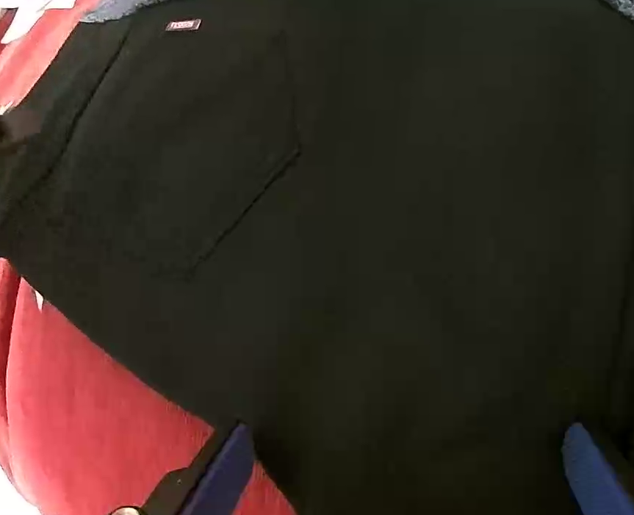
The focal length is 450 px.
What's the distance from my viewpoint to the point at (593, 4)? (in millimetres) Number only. 107
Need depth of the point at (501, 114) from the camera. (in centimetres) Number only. 11.5
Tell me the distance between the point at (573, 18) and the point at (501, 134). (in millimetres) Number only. 50
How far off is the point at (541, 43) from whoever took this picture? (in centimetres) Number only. 11.3
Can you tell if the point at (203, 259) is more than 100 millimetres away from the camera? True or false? True.
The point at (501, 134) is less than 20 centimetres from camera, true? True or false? True.
